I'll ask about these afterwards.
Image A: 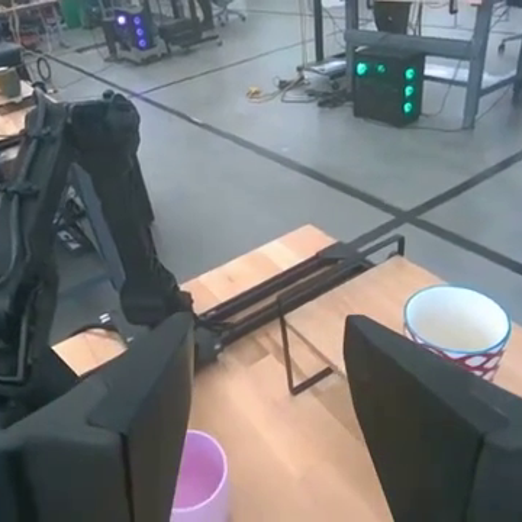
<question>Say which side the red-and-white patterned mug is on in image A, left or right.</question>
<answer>right</answer>
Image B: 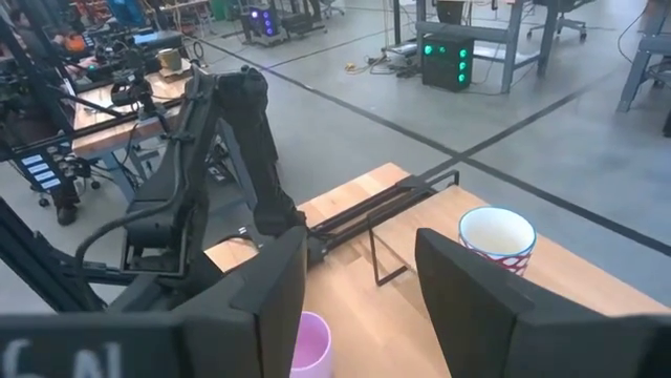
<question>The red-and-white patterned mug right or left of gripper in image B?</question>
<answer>right</answer>
